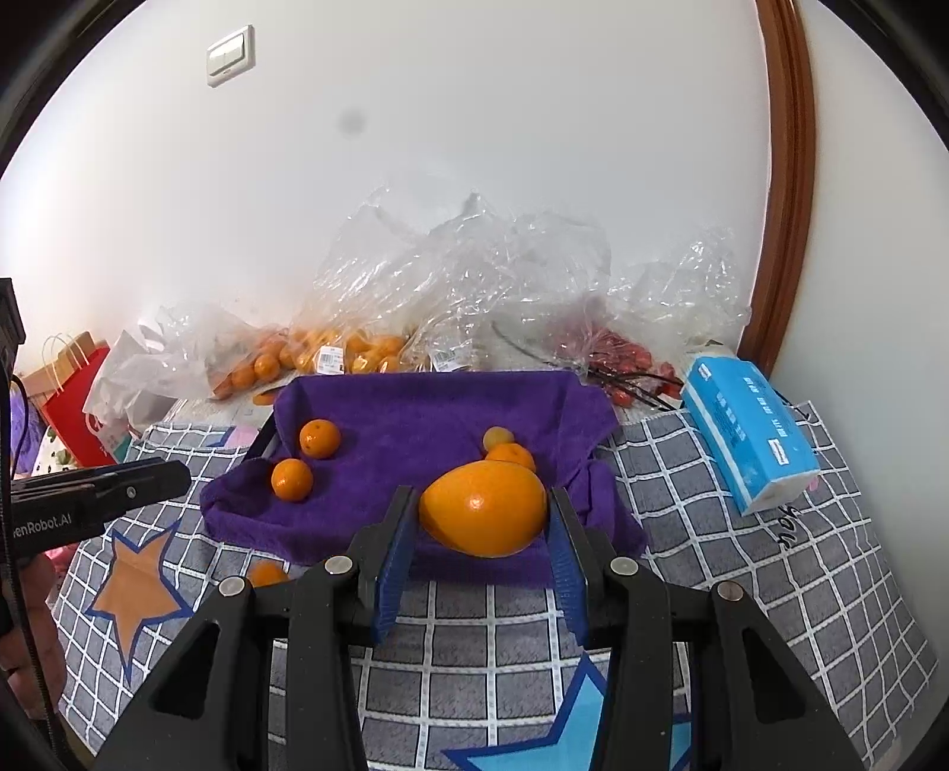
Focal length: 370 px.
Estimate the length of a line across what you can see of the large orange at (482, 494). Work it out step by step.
Actual size: about 3.0 cm
Edge pixels: (482, 461), (482, 556)
Apparent size = 556 - 461 = 95 px
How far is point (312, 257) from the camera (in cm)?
46.0
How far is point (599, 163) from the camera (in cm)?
37.4
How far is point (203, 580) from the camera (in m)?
0.226
